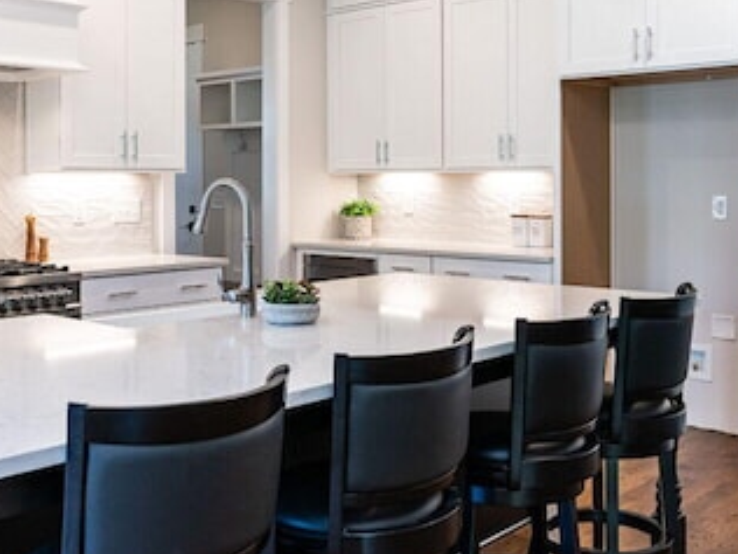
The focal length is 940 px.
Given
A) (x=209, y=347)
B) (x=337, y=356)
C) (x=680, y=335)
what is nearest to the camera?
(x=337, y=356)

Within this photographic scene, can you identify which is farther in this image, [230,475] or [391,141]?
[391,141]

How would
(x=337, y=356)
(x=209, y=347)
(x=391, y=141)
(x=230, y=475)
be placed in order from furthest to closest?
(x=391, y=141)
(x=209, y=347)
(x=337, y=356)
(x=230, y=475)

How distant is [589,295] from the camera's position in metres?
3.49

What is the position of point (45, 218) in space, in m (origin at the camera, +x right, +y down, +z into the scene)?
(-1.70, -0.31, 4.87)

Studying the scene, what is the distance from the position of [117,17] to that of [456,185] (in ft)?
8.03

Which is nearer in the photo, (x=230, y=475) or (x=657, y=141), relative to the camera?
(x=230, y=475)

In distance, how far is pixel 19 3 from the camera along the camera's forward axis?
158 inches

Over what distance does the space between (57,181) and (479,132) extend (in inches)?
96.7

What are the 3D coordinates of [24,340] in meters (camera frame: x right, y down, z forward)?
(-0.90, 0.16, 2.44)

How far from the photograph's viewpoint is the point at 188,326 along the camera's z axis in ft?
9.00

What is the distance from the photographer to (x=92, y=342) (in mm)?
2437

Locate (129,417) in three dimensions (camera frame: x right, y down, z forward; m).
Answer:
(-0.37, 0.21, 1.45)

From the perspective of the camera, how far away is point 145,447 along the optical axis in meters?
1.46

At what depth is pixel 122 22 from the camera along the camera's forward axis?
4.73 m

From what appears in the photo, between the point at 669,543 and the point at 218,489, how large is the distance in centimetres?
209

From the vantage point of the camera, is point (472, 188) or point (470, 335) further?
point (472, 188)

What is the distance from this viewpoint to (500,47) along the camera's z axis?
548 cm

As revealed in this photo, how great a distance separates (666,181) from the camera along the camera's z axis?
5.33 m

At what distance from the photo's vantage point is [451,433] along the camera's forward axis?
6.85ft

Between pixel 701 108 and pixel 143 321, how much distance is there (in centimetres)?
353

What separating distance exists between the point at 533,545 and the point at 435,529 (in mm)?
1024

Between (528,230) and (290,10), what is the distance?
2104 millimetres
